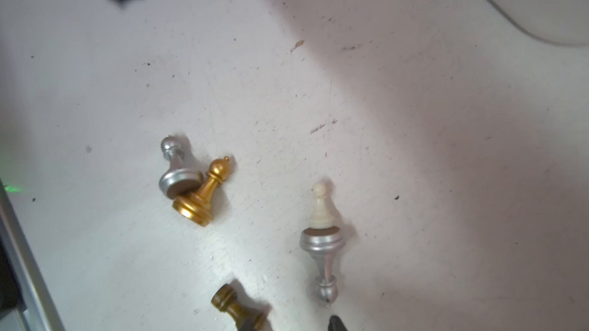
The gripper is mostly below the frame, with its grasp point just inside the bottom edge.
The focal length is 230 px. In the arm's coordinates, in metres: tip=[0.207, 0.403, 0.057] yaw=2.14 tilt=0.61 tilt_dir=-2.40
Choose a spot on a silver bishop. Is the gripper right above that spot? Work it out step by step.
Silver bishop: at (323, 255)
Going straight down, the gripper lands at: (303, 297)
Error right in the image ≈ 0.012 m
Error up in the image ≈ 0.024 m
Image right, in the arm's axes = (cos(yaw), sin(yaw)) = (cos(2.14), sin(2.14)) = (-0.539, 0.842)
Image up, in the arm's axes = (-sin(yaw), cos(yaw)) = (-0.842, -0.539)
Move = error right × image right + error up × image up = 0.012 × (-0.539, 0.842) + 0.024 × (-0.842, -0.539) = (-0.027, -0.003) m
Target = tip + move = (0.207, 0.403) + (-0.027, -0.003) = (0.180, 0.400) m
Distance to move = √((-0.027)² + (-0.003)²) = 0.027 m
Lined up (within 0.02 m)? 0.027 ≥ 0.02, so no
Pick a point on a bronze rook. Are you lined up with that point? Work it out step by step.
Bronze rook: at (233, 303)
Going straight down, the gripper lands at: (303, 297)
Error right in the image ≈ -0.040 m
Error up in the image ≈ -0.003 m
Image right, in the arm's axes = (cos(yaw), sin(yaw)) = (cos(2.14), sin(2.14)) = (-0.539, 0.842)
Image up, in the arm's axes = (-sin(yaw), cos(yaw)) = (-0.842, -0.539)
Move = error right × image right + error up × image up = -0.040 × (-0.539, 0.842) + (-0.003) × (-0.842, -0.539) = (0.024, -0.032) m
Target = tip + move = (0.207, 0.403) + (0.024, -0.032) = (0.231, 0.371) m
Distance to move = √(0.024² + (-0.032)²) = 0.040 m
Lined up (within 0.02 m)? 0.040 ≥ 0.02, so no
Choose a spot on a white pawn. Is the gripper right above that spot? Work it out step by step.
White pawn: at (321, 209)
Going straight down, the gripper lands at: (303, 297)
Error right in the image ≈ 0.010 m
Error up in the image ≈ 0.048 m
Image right, in the arm's axes = (cos(yaw), sin(yaw)) = (cos(2.14), sin(2.14)) = (-0.539, 0.842)
Image up, in the arm's axes = (-sin(yaw), cos(yaw)) = (-0.842, -0.539)
Move = error right × image right + error up × image up = 0.010 × (-0.539, 0.842) + 0.048 × (-0.842, -0.539) = (-0.046, -0.017) m
Target = tip + move = (0.207, 0.403) + (-0.046, -0.017) = (0.161, 0.386) m
Distance to move = √((-0.046)² + (-0.017)²) = 0.049 m
Lined up (within 0.02 m)? 0.049 ≥ 0.02, so no
